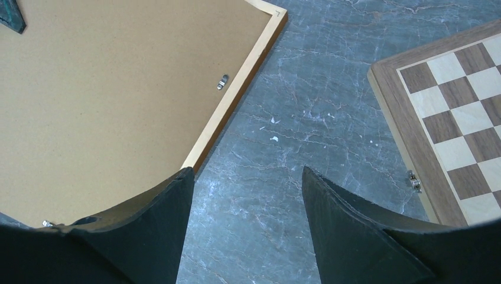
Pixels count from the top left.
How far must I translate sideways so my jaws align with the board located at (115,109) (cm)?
For the board located at (115,109): 17.7 cm left.
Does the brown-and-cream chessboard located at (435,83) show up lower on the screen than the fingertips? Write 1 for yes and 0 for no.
0.
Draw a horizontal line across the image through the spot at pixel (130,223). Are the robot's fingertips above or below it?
In the image, the robot's fingertips are above the spot at pixel (130,223).
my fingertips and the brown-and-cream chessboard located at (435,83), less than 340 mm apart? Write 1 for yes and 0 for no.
1
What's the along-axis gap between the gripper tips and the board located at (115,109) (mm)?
168 mm ahead.
